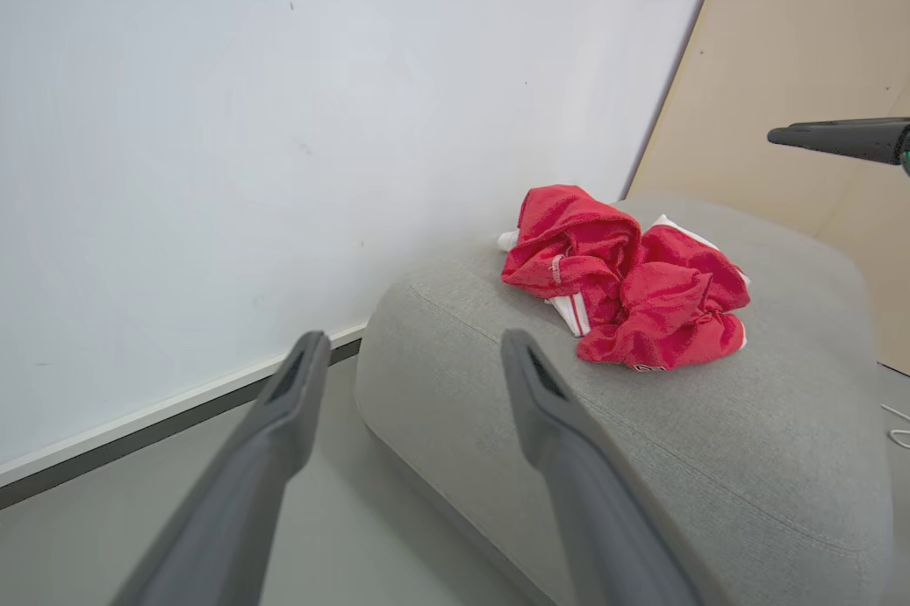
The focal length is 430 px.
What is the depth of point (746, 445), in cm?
35.8
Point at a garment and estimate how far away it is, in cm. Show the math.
Position in the image: (644, 293)
Opposite edges: (509, 250), (743, 326)
Size in the image = √((743 − 509)² + (326 − 250)²) = 246 px
Actual size ≈ 25.3 cm
Depth = focal length × actual size ÷ size in the image = 430 × 25.3 ÷ 246 = 44.2 cm
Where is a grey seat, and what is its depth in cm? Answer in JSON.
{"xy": [745, 431], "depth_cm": 36.6}
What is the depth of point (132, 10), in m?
0.406
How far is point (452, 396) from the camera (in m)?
0.480
